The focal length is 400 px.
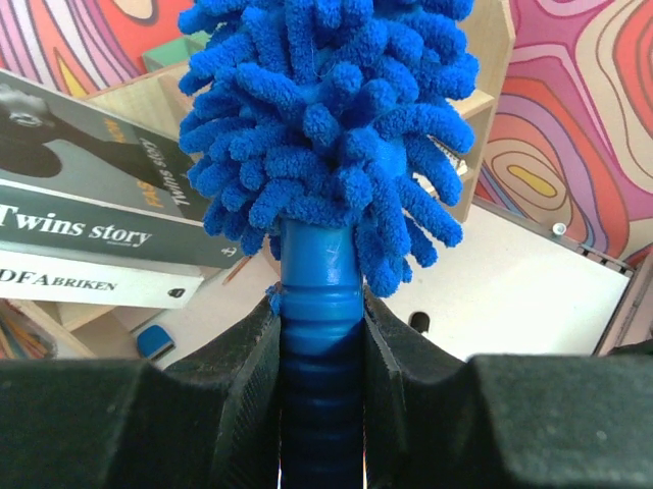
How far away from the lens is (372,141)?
0.315 feet

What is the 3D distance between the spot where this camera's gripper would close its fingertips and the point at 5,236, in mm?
202

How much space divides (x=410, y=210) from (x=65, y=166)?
0.257m

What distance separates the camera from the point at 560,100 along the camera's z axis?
595 mm

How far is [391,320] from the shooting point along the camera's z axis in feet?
0.349

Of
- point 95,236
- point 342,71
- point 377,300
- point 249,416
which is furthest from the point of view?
point 95,236

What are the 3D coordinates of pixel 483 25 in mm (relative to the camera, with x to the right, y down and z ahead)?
(193, -270, 490)

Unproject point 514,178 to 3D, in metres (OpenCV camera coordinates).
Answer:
(0.348, -0.121, 0.737)

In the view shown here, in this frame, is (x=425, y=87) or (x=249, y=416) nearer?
(x=249, y=416)

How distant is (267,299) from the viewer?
124mm

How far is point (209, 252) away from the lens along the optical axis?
0.342 metres

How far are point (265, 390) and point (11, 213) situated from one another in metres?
0.222

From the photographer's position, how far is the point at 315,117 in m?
0.093

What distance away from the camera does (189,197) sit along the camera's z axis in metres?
0.350

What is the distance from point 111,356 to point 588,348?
0.622 metres

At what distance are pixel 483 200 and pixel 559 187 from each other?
0.150 meters

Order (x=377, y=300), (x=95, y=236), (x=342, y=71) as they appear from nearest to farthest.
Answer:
(x=342, y=71), (x=377, y=300), (x=95, y=236)

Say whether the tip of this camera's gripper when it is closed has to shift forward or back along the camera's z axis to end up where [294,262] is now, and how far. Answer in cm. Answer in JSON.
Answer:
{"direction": "back", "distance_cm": 4.0}

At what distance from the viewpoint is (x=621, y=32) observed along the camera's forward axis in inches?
19.55

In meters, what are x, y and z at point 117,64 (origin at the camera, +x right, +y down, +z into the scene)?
(-0.336, -0.289, 0.638)

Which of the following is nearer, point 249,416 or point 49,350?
point 249,416

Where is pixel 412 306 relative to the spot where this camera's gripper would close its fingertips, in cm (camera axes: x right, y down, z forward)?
(13.5, 7.8, 47.1)

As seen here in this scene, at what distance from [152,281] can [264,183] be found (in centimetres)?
24.2

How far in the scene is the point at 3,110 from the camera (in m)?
0.273

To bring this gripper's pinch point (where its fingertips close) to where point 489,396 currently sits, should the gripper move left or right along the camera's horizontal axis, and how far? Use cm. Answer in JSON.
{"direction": "right", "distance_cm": 1.7}

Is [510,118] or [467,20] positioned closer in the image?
[467,20]

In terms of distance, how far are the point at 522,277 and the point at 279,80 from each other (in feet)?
2.099
